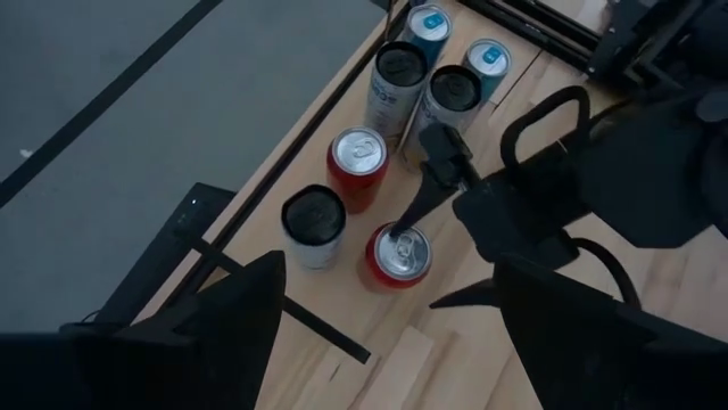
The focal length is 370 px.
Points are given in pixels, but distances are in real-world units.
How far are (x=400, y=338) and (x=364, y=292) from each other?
0.288ft

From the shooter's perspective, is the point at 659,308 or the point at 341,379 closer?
the point at 341,379

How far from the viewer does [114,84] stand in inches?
57.69

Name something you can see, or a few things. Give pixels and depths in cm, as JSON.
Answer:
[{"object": "cans", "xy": [398, 256], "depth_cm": 34.2}]

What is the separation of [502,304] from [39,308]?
1.590 meters

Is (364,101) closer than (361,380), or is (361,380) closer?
(361,380)

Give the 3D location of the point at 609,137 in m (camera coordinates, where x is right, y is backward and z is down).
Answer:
(0.115, -0.173, -0.034)

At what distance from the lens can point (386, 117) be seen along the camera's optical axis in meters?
0.418

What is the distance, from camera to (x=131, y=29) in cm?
155.2

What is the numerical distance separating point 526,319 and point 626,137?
4.99 inches

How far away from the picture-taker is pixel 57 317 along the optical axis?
1195 millimetres

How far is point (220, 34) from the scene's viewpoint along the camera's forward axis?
158.7 cm

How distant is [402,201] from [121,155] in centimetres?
133.0

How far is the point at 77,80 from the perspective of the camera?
1.456m

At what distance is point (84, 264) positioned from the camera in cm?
125.0

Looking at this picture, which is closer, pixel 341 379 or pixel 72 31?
pixel 341 379

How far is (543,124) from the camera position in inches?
23.77

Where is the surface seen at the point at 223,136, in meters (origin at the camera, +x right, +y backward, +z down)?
(-0.561, -1.443, -0.285)
